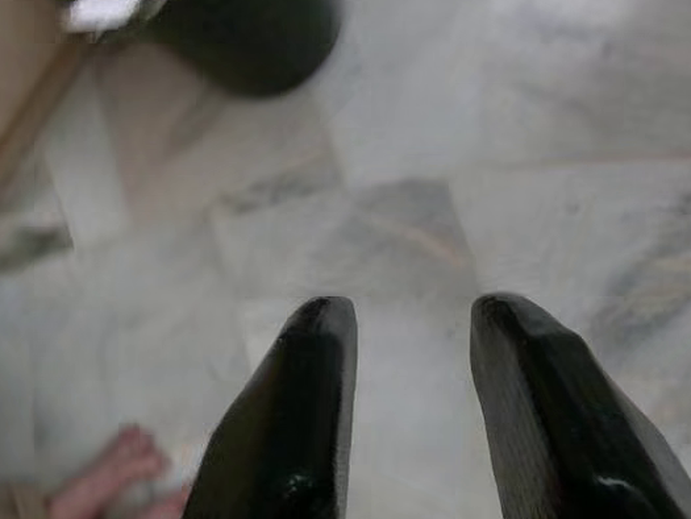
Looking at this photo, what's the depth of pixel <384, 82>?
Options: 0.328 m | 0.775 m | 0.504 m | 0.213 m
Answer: 0.775 m
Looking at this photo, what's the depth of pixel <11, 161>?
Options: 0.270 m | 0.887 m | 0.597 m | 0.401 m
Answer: 0.887 m
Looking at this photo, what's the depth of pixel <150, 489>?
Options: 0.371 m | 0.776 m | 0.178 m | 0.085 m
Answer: 0.776 m
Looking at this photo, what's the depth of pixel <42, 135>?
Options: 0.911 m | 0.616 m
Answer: 0.911 m
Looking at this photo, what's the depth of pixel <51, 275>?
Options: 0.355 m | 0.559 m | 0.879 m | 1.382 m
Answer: 0.879 m
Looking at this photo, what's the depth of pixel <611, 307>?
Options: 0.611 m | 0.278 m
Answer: 0.611 m
